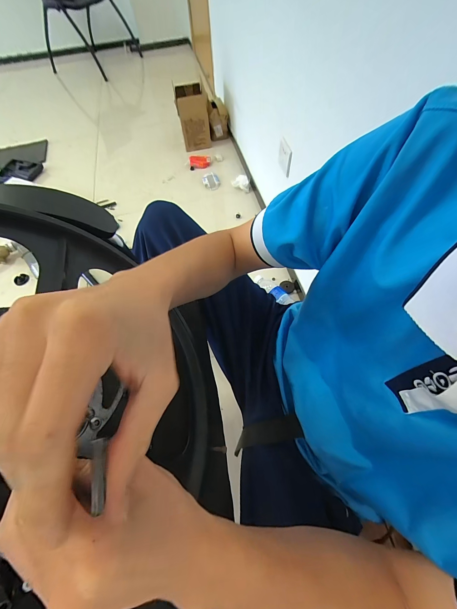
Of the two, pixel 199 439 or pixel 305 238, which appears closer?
pixel 305 238

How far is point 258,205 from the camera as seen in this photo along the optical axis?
1.22 m

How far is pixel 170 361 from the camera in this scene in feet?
0.50

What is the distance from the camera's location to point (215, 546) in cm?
16.7

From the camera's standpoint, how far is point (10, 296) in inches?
40.09

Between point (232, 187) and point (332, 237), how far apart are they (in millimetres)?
1092

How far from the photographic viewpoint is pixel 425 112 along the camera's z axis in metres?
0.18

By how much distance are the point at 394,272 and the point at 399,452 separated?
167 mm

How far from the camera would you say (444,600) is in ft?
0.70

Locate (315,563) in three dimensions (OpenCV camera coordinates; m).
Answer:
(0.070, 0.208, 0.208)

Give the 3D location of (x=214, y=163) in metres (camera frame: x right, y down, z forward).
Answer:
(-0.072, -0.731, 1.341)

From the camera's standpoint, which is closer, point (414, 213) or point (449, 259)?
point (449, 259)

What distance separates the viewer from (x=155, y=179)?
4.402 feet

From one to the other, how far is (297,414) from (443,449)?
18.7cm

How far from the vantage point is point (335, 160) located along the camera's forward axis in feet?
0.80

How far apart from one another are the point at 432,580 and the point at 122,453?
1.016 ft

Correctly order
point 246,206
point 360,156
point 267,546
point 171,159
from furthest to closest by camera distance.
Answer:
point 171,159
point 246,206
point 360,156
point 267,546

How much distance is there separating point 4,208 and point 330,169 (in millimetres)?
315

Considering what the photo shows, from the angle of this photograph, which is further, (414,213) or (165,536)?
(414,213)

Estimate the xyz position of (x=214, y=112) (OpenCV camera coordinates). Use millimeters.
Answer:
(-75, -1005, 1355)

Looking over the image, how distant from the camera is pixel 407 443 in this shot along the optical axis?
0.23m

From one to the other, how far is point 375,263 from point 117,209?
134.4 centimetres

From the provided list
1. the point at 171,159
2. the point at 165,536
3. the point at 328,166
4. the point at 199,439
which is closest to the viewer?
the point at 165,536
